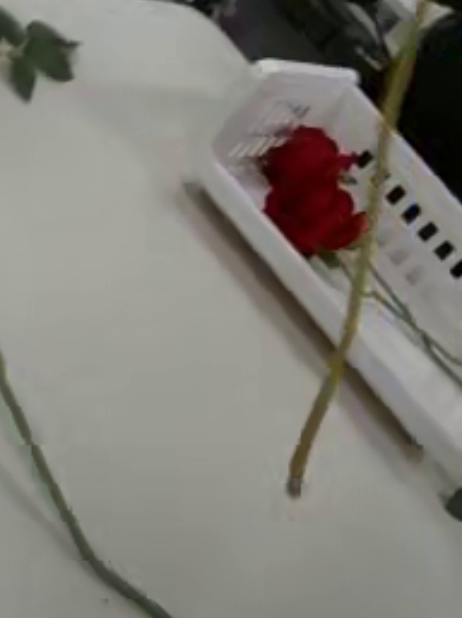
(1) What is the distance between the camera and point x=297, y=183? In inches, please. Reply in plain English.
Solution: Point x=297, y=183 lies at roughly 32.5 inches from the camera.
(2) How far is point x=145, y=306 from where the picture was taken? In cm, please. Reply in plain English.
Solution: The range from the camera to point x=145, y=306 is 62.0 centimetres.
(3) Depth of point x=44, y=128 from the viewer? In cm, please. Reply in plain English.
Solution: Measured from the camera, point x=44, y=128 is 68.5 centimetres away.
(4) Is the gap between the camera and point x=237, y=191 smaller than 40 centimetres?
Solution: no
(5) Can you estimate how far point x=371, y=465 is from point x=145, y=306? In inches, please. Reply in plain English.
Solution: The 3D distance between point x=145, y=306 and point x=371, y=465 comes to 8.3 inches.
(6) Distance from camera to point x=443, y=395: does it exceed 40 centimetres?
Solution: yes
